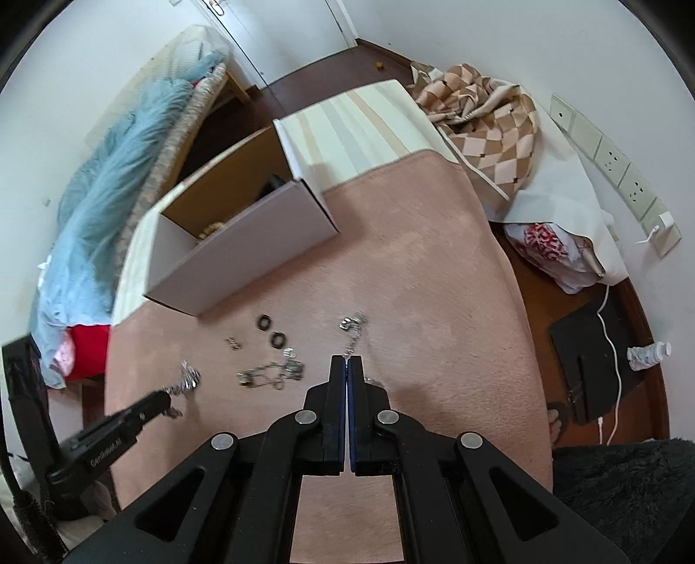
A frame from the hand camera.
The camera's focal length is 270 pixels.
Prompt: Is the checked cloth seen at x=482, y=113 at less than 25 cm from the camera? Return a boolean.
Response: false

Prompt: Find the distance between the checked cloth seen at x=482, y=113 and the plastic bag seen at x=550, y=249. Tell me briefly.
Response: roughly 38.6 cm

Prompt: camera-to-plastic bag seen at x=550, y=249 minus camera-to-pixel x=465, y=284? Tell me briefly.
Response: 23.1 cm farther.

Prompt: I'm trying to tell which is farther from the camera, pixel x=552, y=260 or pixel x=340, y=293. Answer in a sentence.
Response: I'd go with pixel x=552, y=260.

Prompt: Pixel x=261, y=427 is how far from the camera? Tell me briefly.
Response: Roughly 18.9 cm.

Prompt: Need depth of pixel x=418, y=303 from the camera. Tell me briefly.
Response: About 18.3 cm.

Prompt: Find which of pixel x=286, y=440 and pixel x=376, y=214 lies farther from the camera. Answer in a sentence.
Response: Pixel x=376, y=214 is farther.

